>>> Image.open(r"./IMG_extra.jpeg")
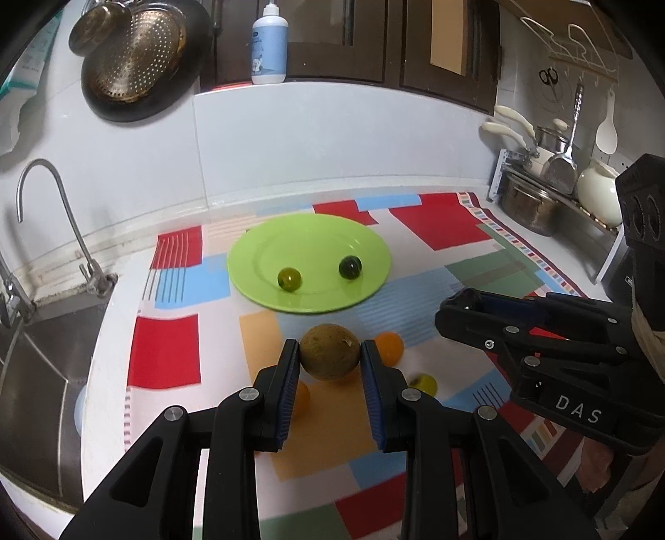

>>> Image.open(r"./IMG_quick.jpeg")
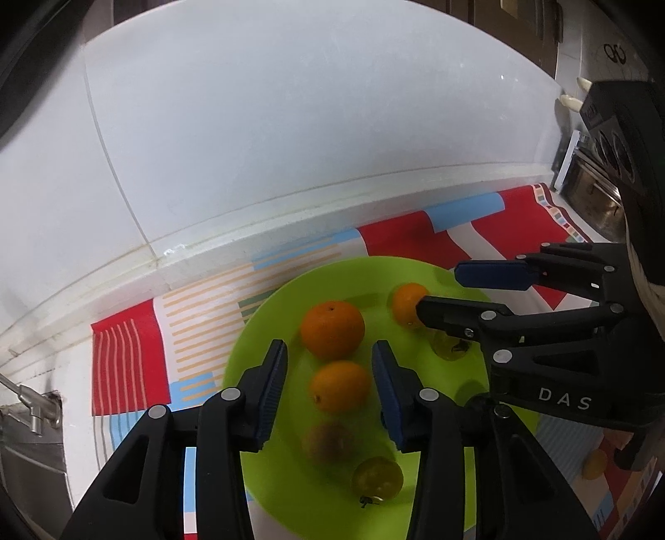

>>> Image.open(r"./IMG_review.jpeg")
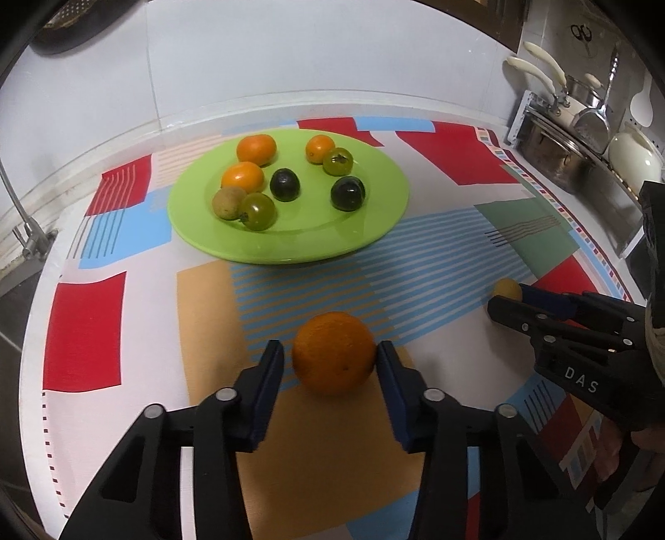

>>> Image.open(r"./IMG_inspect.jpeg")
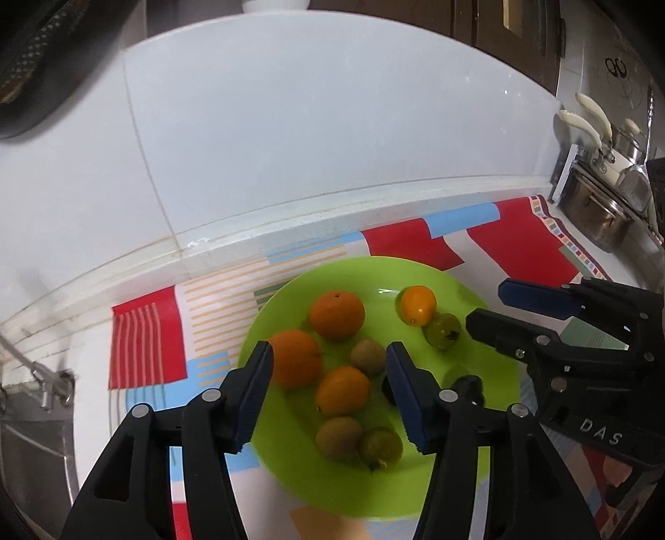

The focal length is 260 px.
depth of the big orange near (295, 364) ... 15.7 centimeters
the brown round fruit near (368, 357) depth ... 16.8 centimeters
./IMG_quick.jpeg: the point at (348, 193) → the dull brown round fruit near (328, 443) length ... 20.6 centimeters
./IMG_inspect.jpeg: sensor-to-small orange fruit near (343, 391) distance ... 14.7 centimeters
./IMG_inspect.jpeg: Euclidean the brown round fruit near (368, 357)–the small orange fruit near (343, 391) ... 3.1 centimeters
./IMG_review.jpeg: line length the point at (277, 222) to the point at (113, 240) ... 16.7 centimeters
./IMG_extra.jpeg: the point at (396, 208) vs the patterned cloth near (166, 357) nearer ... the patterned cloth near (166, 357)
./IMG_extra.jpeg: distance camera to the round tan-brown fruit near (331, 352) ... 10.9 centimeters
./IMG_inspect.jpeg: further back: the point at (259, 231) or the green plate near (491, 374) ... the point at (259, 231)
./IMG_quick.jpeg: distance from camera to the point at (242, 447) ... 6.0 centimeters
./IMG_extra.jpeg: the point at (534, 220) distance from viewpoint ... 47.5 centimeters
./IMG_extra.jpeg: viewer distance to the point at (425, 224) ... 45.4 centimeters
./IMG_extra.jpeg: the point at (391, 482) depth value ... 14.7 centimeters
